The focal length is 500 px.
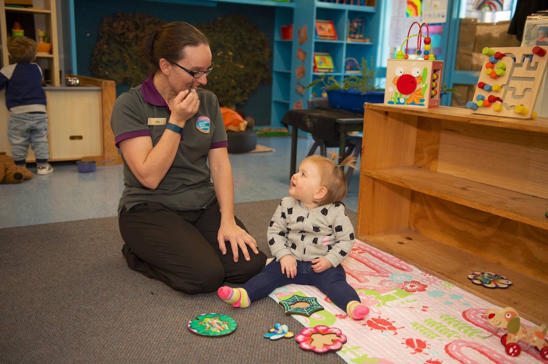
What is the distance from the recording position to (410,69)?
2.39 metres

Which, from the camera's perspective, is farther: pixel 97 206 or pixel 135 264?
pixel 97 206

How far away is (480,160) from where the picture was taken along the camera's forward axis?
7.75 feet

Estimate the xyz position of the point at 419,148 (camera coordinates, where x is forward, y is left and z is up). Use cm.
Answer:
(268, -78, 18)

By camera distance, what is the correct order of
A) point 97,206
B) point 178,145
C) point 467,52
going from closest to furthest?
point 178,145 < point 97,206 < point 467,52

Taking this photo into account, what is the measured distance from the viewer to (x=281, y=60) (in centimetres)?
675

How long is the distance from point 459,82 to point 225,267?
376 cm

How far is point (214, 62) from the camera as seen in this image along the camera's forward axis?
20.3ft

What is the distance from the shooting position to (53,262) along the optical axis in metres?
2.24

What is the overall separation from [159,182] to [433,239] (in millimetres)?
1488

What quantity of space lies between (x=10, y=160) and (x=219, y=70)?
3.05 metres

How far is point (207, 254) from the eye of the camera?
1.96 m

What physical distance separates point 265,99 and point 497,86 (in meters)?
4.94

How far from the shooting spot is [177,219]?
6.70ft

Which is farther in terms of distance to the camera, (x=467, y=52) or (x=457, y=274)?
(x=467, y=52)

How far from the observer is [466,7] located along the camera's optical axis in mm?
4855

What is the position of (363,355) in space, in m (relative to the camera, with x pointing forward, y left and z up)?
(1.57, -0.28, -0.54)

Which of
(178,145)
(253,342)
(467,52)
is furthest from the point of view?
(467,52)

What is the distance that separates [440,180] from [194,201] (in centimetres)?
116

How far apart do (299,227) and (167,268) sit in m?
0.54

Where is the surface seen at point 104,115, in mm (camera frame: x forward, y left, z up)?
(4348, 1477, 578)

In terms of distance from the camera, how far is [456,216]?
2.52 meters

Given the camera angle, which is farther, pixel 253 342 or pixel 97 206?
pixel 97 206
